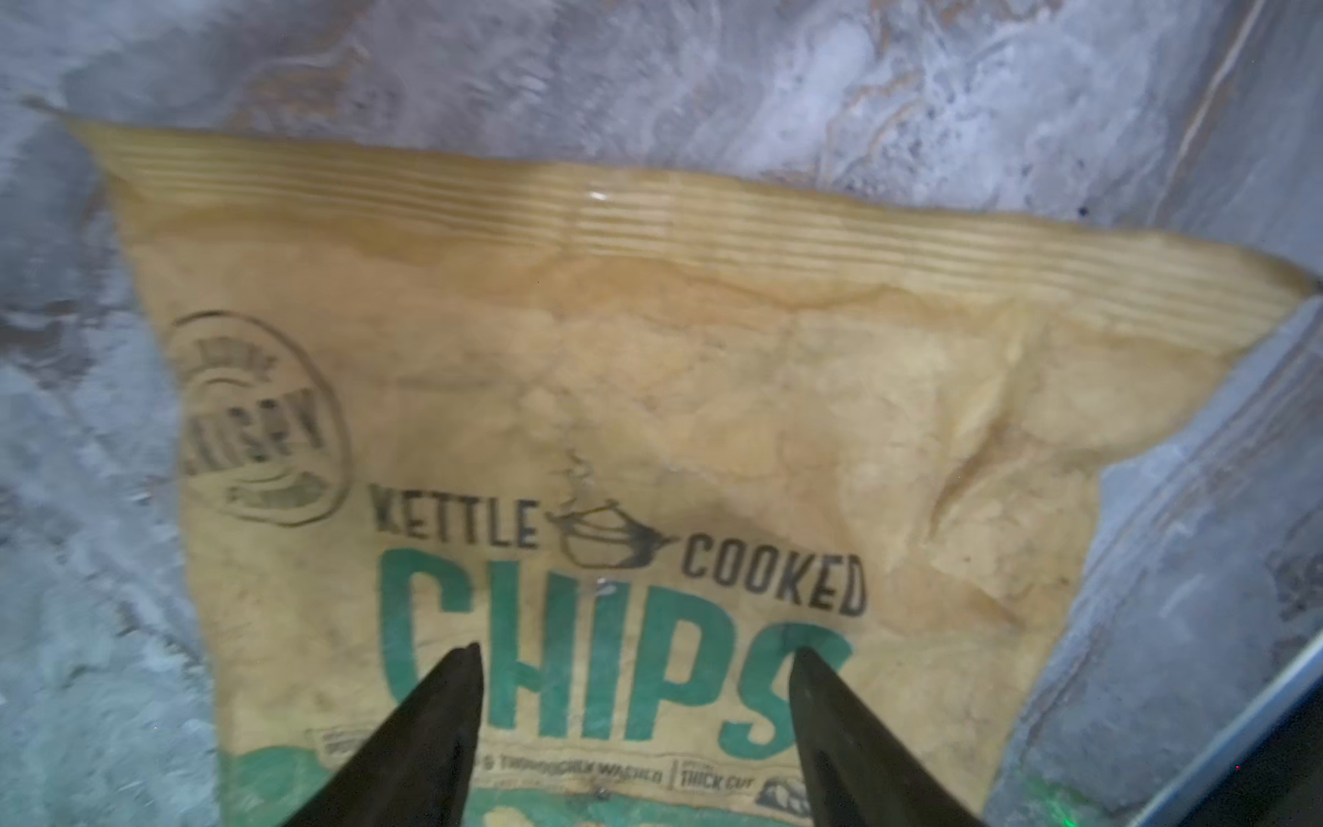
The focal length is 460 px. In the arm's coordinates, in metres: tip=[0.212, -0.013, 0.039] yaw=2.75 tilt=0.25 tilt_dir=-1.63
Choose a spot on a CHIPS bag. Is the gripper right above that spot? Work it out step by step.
CHIPS bag: at (645, 429)
Spot straight below the gripper: (644, 619)
Error right in the picture ~ 0.001 m
Error up in the picture ~ 0.046 m
Picture right, in the arm's axes = (cos(yaw), sin(yaw)) = (cos(2.75), sin(2.75)) = (-0.924, 0.382)
Picture up, in the arm's axes = (-sin(yaw), cos(yaw)) = (-0.382, -0.924)
Move = error right * picture right + error up * picture up = 0.001 * (-0.924, 0.382) + 0.046 * (-0.382, -0.924) = (-0.018, -0.042) m
New position = tip + move = (0.212, -0.013) + (-0.018, -0.042) = (0.194, -0.055) m
Distance to move = sqrt((-0.018)**2 + (-0.042)**2) = 0.046 m
Lined up (within 0.02 m)? 0.046 >= 0.02, so no
